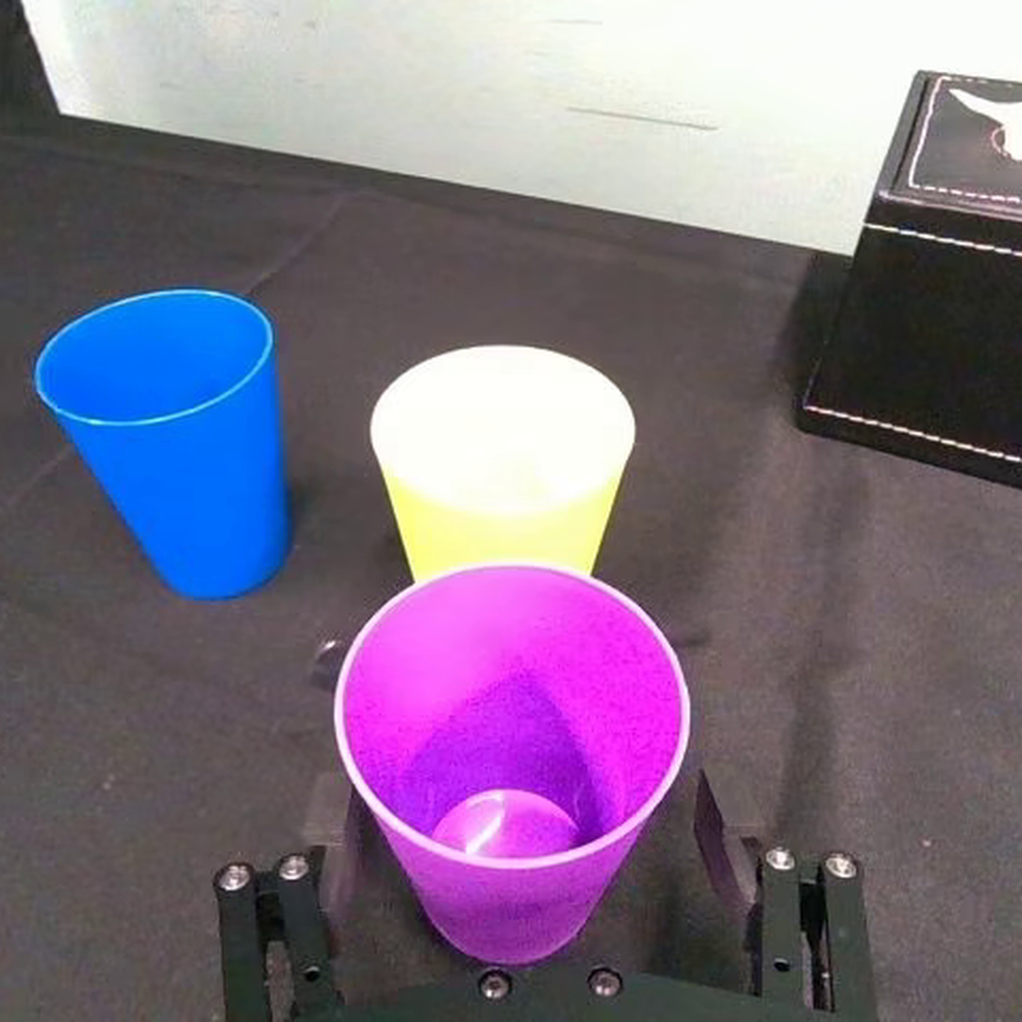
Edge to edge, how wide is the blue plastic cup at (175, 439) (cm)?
Measured across, the blue plastic cup at (175, 439) comes to 5.9cm.
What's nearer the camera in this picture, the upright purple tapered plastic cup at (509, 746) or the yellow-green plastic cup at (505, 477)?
In this photo, of the upright purple tapered plastic cup at (509, 746) and the yellow-green plastic cup at (505, 477), the one closer to the camera is the upright purple tapered plastic cup.
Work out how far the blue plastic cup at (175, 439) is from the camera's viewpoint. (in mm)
The distance between the lens and the blue plastic cup at (175, 439) is 217mm.
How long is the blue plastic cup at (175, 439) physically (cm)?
In the real world, the longest dimension of the blue plastic cup at (175, 439) is about 9.2cm.
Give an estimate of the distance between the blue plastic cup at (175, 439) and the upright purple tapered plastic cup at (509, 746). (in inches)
A straight line from the blue plastic cup at (175, 439) to the upright purple tapered plastic cup at (509, 746) would be 4.6in long.
